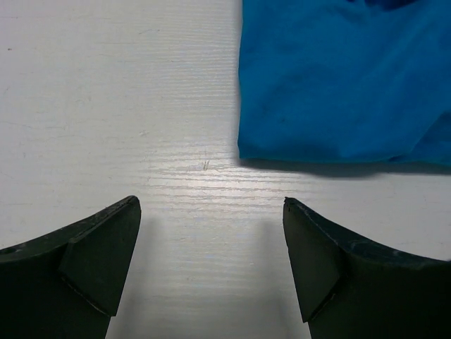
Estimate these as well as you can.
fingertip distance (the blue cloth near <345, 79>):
12 centimetres
